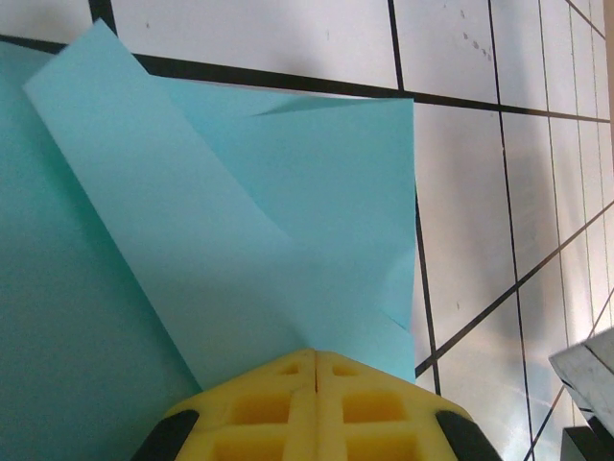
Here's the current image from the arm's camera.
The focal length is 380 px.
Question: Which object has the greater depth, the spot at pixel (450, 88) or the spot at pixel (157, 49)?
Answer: spot at pixel (450, 88)

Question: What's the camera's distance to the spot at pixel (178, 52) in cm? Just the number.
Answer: 7.8

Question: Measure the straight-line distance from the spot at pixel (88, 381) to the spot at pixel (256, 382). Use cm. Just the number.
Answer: 3.0

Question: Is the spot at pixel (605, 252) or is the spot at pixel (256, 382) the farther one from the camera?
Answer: spot at pixel (605, 252)

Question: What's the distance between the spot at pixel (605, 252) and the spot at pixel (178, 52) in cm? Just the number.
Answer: 50.7

